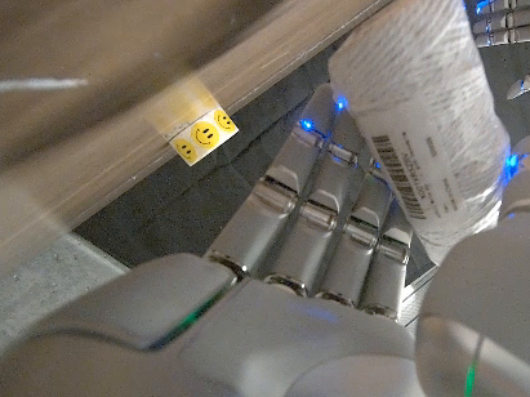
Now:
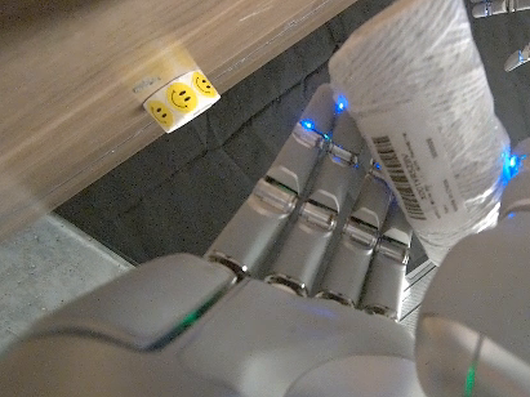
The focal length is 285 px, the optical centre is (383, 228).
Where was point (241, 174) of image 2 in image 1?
[247, 186]
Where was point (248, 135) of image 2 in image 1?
[256, 152]
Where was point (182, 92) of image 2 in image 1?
[205, 130]
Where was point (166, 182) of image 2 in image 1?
[179, 199]
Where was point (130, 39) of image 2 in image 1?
[175, 107]
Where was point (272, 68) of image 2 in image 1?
[280, 88]
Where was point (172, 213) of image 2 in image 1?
[183, 228]
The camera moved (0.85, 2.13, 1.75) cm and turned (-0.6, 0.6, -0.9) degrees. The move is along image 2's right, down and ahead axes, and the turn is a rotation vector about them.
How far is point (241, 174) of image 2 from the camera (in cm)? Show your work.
In image 1: (247, 186)
Lens distortion: small
Corrected for the turn = (247, 186) rotated by (0.6, -0.6, 0.9) degrees = (244, 181)
Shift in y = 181 - 174 = 7 px, too small to triangulate
Estimated depth ≈ 80.9 cm
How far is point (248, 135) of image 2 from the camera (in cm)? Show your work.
In image 1: (256, 152)
Lens distortion: small, but non-square pixels can throw off triangulation
Estimated depth ≈ 77.1 cm
